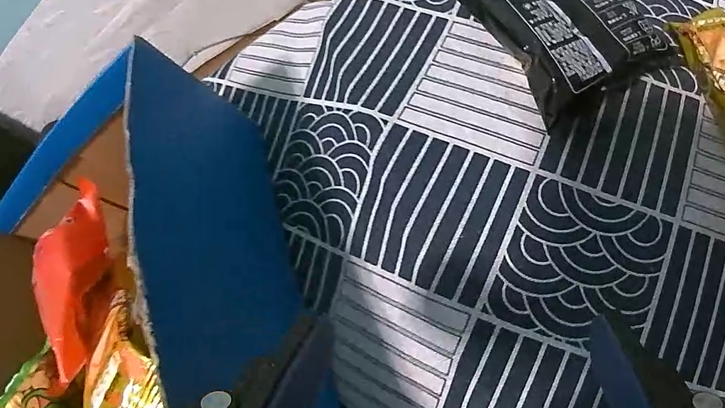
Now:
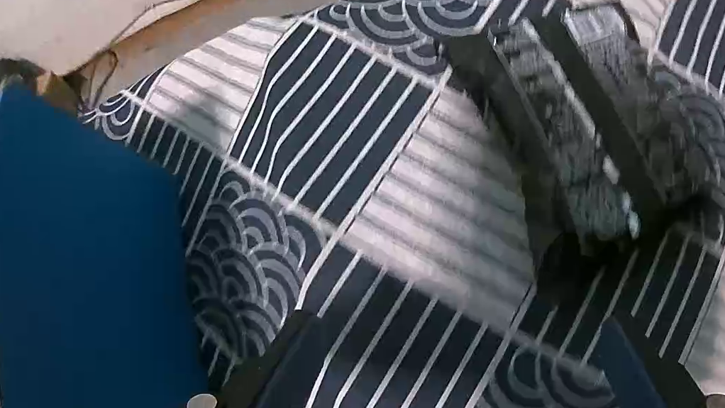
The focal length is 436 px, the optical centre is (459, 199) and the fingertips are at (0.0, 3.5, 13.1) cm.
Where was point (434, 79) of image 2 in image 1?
[448, 13]
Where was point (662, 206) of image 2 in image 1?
[627, 54]
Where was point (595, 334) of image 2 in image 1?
[604, 166]
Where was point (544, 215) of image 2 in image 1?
[536, 69]
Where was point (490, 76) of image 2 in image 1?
out of view
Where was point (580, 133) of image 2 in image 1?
[554, 16]
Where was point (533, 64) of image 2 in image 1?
out of view
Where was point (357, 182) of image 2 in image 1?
[402, 85]
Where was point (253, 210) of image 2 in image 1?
[327, 123]
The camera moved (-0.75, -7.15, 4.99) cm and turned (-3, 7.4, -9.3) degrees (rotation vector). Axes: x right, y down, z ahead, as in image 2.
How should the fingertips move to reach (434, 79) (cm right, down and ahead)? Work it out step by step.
Match in image 1: (448, 13)
Lens distortion: too large to triangulate
Depth by eye ≈ 17.8 cm
Right of the camera = (x − centre x) × depth / focal length = (434 − 459) × 17.8 / 436 = -1.0 cm
Down from the camera = (y − centre y) × depth / focal length = (79 − 199) × 17.8 / 436 = -4.9 cm
Offset = (right, down, depth) − fingertips = (-1.0, -4.9, 17.8) − (0.0, 3.5, 13.1) = (-1.0, -8.4, 4.7) cm
If I closed now, would that point be between the fingertips? no
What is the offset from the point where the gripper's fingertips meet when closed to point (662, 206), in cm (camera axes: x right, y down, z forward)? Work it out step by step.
Match in image 1: (627, 54)
Lens distortion: too large to triangulate
Depth by eye ≈ 14.9 cm
Right of the camera ≈ 7.5 cm
Down from the camera ≈ 0.3 cm
Offset = (right, down, depth) − fingertips = (7.5, 0.3, 14.9) − (0.0, 3.5, 13.1) = (7.5, -3.2, 1.8) cm
If I closed now, would that point be between the fingertips? no
